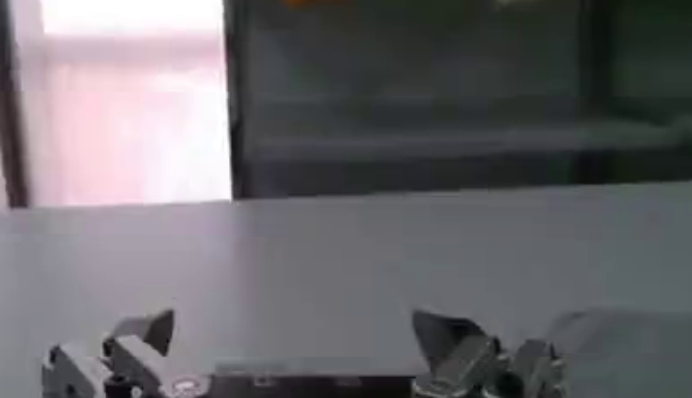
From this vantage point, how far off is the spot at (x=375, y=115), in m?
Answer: 1.395 metres or so.
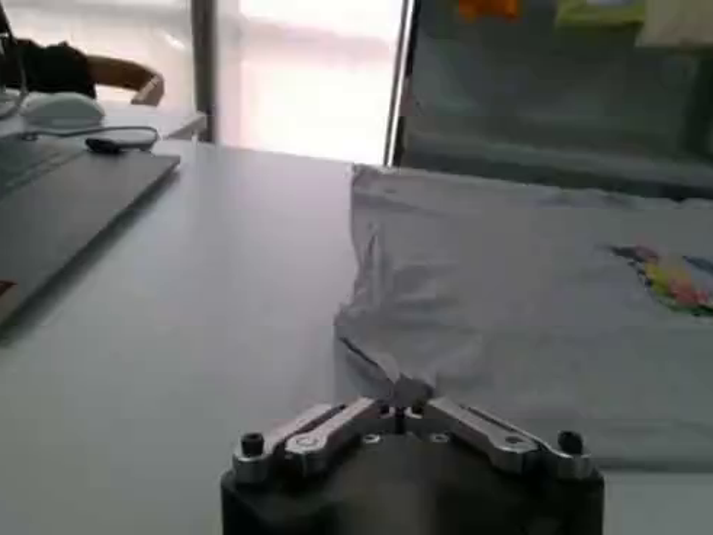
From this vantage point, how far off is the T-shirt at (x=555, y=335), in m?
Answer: 0.331 metres or so.
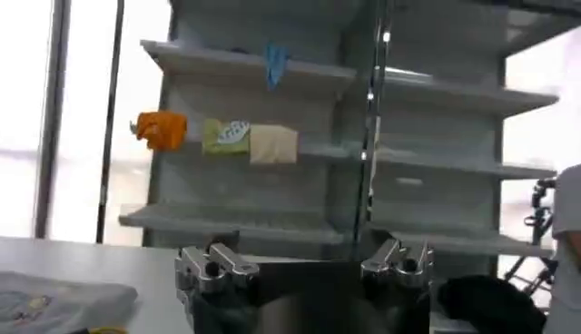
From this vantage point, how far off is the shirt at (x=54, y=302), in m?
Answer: 0.400 metres or so.
